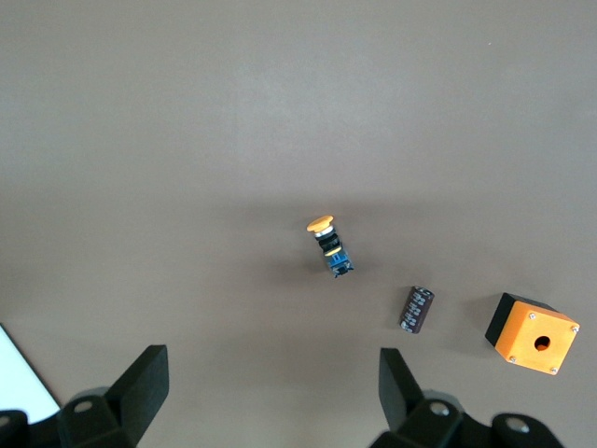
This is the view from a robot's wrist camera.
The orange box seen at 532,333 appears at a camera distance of 18 inches.
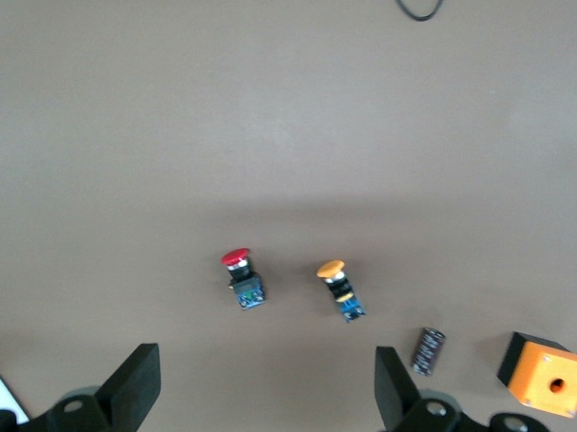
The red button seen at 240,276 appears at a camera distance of 19 inches.
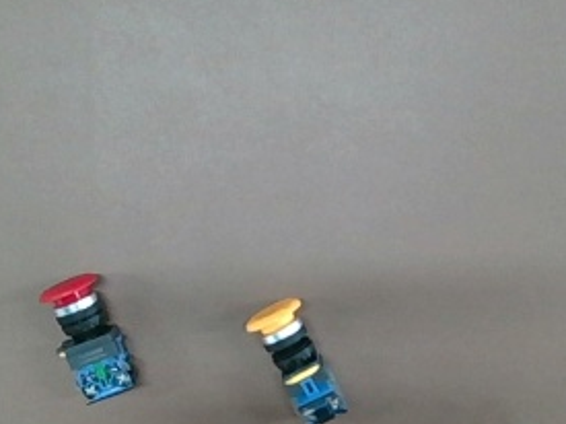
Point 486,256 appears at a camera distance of 20 inches.
